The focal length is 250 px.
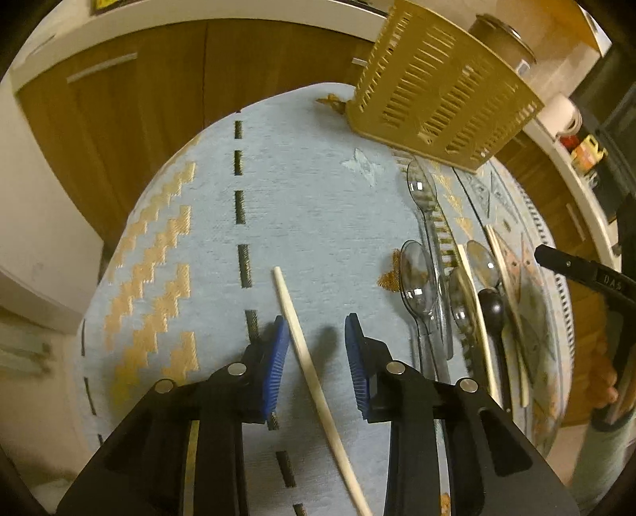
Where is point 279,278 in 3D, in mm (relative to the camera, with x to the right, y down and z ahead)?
(-22, 9, 138)

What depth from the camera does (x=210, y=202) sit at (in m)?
0.144

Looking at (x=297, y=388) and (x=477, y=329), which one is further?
(x=477, y=329)

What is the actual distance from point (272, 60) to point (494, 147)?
1.080 feet

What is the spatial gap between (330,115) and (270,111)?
6.0 cm

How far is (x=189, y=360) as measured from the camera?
0.354 ft

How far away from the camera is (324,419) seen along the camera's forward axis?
11.3cm

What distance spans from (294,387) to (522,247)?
0.310 metres

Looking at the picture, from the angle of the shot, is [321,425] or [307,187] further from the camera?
[307,187]

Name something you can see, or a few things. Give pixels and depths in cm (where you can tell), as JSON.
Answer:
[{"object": "tan slotted utensil basket", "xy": [445, 91], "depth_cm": 15.1}, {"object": "brown paper cup", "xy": [501, 40]}, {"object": "pale wooden chopstick", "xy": [314, 377], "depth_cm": 12.2}, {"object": "black spoon", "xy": [493, 309], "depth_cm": 16.3}, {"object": "blue patterned tablecloth", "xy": [310, 206], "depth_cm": 16.2}]

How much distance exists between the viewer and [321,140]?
0.194 m

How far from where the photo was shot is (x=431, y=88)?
0.152 meters

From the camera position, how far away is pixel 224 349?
11.5 centimetres

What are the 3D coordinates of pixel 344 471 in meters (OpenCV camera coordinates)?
(0.015, 0.119, 0.101)

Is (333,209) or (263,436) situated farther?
(333,209)

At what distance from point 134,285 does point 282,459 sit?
0.418 feet

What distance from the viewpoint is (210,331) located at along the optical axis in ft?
0.383

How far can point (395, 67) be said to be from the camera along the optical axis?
0.463 feet
